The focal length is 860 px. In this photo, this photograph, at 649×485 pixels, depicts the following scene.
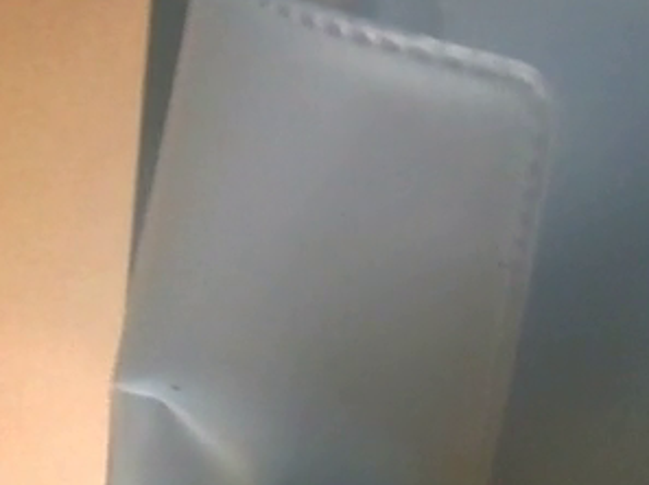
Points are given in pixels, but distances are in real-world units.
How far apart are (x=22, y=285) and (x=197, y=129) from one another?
1.22 inches

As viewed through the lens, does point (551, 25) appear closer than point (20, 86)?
Yes

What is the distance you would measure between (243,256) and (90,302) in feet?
0.069

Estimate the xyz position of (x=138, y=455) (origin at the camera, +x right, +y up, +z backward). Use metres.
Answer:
(-0.022, -0.026, -0.101)

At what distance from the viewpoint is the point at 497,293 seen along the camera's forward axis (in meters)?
0.085

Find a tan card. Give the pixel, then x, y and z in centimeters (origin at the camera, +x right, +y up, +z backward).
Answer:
(16, 291), at (-3.8, -0.6, -10.4)

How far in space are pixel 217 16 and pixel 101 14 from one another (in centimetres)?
1.5

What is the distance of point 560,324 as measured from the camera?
0.084 meters

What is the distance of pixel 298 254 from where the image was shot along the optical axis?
0.299 feet

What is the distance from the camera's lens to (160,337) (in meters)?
0.098

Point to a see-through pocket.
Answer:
(333, 291)

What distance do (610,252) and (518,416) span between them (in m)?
0.019

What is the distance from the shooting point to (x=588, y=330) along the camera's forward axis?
8.3 centimetres

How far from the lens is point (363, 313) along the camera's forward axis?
0.296 feet

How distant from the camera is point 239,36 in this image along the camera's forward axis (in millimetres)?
90

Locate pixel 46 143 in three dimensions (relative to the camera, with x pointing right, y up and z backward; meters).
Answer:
(-0.033, 0.012, -0.100)

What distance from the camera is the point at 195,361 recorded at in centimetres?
9.7
